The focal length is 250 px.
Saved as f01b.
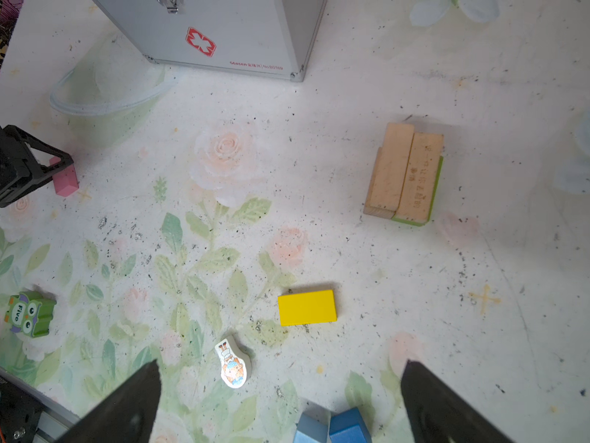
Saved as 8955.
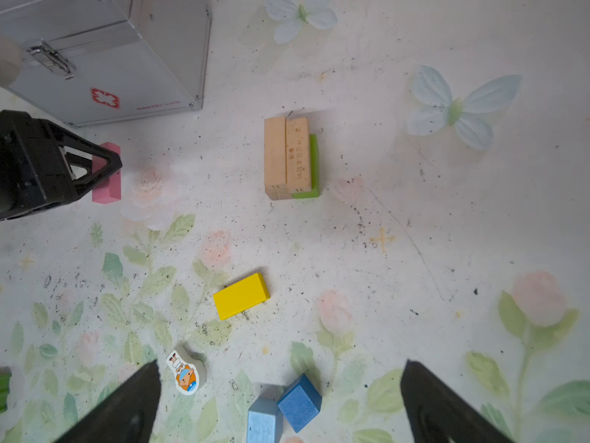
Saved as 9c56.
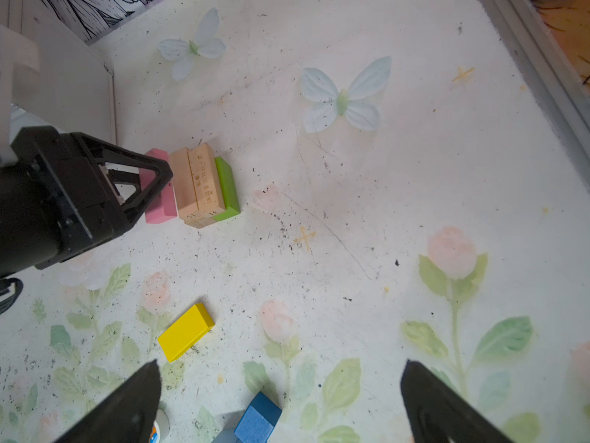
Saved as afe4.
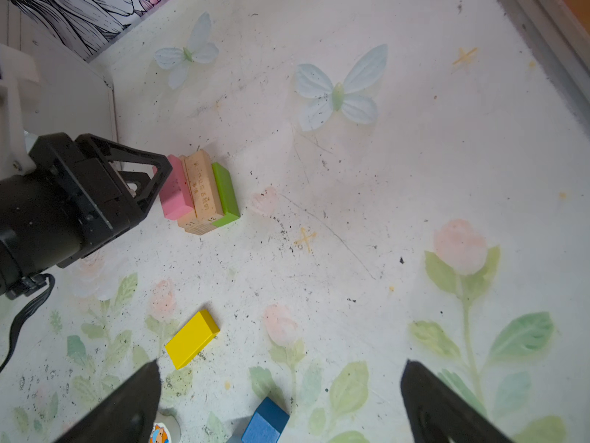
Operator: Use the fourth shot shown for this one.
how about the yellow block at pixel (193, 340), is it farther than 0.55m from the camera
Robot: Nope.
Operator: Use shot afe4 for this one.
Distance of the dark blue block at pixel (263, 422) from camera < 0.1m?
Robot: Nope.
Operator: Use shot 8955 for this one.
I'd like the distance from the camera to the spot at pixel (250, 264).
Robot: 0.296m.
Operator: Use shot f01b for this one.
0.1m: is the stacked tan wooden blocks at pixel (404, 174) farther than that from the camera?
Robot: Yep.
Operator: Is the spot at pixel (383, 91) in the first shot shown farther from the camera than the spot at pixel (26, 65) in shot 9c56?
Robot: Yep.
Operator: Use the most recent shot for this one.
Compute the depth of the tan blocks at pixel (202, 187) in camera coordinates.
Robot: 0.264m.
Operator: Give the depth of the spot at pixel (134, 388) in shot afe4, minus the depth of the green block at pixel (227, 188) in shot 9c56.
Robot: -0.208m.
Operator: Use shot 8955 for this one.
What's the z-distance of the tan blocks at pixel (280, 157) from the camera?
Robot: 0.270m.
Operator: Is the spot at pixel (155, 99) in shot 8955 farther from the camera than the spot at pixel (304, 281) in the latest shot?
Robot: Yep.
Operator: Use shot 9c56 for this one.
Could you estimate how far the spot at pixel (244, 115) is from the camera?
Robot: 0.325m.
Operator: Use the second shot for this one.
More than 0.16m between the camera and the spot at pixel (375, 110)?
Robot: Yep.
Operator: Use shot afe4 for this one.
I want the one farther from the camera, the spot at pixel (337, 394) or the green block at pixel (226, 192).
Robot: The green block at pixel (226, 192).
